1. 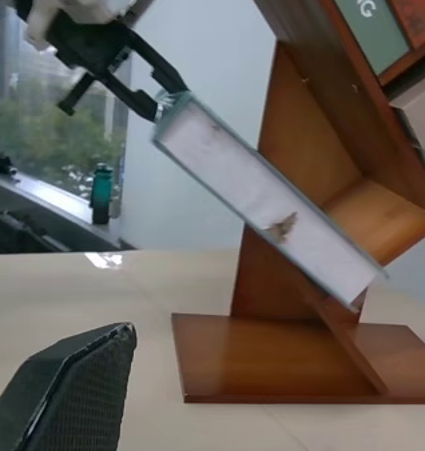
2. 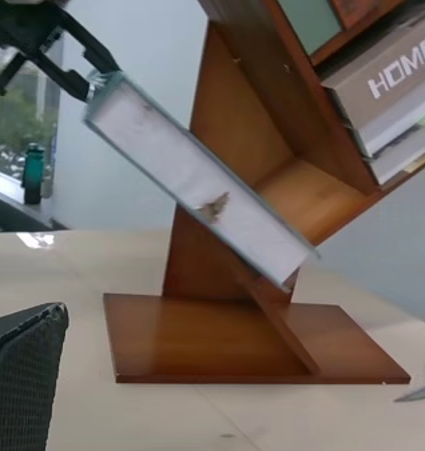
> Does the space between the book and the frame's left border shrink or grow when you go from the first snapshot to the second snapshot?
shrink
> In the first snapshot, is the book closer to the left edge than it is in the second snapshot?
no
